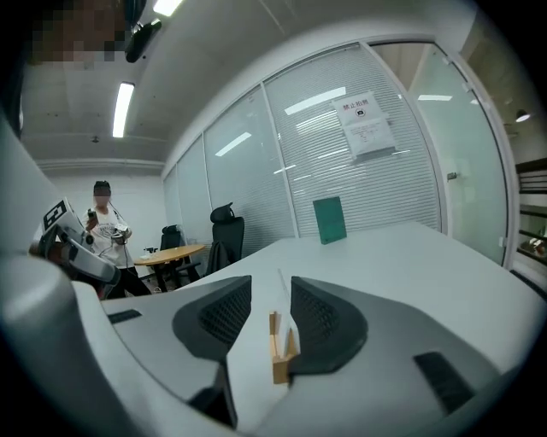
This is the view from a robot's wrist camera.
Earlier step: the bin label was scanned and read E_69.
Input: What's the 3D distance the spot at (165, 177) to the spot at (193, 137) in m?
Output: 1.80 m
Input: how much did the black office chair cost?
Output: Can't tell from the photo
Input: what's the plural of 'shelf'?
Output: The plural of 'shelf' is 'shelves'.
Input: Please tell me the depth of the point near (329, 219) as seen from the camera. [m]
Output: 0.71 m
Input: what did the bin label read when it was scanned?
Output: The bin label read E_69.
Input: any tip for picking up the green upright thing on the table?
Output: Grip it gently by its sides
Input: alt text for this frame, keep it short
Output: Gripper over a white table in an office
